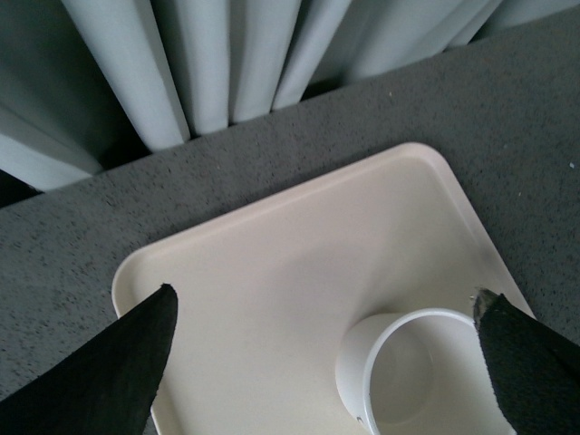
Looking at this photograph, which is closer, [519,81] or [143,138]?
[143,138]

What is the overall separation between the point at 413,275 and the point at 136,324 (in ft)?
0.919

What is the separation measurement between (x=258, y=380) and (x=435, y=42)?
36.8 cm

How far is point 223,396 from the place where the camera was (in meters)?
0.274

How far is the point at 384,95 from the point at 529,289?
0.771 feet

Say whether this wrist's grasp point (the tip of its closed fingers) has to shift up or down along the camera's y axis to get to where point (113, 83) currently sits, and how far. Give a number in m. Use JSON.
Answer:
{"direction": "up", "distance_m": 0.108}

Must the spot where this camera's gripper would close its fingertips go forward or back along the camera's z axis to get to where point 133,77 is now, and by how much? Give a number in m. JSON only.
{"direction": "forward", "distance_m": 0.113}

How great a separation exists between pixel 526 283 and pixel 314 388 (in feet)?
0.706

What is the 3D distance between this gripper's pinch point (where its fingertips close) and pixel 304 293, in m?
0.207

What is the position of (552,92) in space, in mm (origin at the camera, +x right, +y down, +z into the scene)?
(296, -147, 404)

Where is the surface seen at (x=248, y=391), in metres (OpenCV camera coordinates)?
(-0.031, 0.129, 0.277)

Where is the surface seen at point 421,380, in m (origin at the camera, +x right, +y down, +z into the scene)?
(0.106, 0.126, 0.289)

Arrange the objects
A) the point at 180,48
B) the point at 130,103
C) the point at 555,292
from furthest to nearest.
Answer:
the point at 555,292, the point at 130,103, the point at 180,48

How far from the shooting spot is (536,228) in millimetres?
347

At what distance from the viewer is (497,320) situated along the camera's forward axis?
0.088 m

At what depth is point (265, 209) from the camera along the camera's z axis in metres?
0.321

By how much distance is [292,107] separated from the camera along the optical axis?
362 mm

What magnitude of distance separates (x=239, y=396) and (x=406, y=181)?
9.48 inches

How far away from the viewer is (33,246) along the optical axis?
0.294 metres

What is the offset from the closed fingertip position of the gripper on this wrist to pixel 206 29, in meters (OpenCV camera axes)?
(-0.054, -0.127, 0.095)

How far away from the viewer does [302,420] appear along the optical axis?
27.4 cm

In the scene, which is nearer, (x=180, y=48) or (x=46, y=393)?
(x=46, y=393)

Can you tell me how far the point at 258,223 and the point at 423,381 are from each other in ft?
0.617

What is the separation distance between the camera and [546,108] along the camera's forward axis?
15.58 inches

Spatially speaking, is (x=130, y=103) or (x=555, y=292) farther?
(x=555, y=292)

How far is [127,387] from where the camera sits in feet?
0.248

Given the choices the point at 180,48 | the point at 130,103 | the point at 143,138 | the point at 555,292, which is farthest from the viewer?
the point at 555,292
